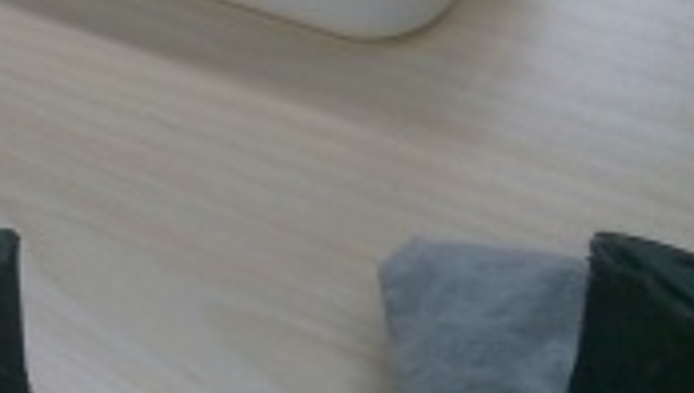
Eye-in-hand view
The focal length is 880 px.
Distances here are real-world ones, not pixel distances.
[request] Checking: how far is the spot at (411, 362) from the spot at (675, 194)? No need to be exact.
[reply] Around 116 millimeters
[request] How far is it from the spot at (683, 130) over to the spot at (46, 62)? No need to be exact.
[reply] Around 222 millimeters
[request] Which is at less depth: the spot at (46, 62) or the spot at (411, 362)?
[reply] The spot at (411, 362)
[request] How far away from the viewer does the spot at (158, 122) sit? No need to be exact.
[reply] Around 298 millimeters
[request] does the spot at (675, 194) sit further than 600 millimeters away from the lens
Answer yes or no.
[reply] No
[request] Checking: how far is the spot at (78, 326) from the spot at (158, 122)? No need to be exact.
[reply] Around 83 millimeters
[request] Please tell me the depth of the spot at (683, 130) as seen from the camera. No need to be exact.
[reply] Around 295 millimeters
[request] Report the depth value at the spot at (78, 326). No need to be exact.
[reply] Around 246 millimeters
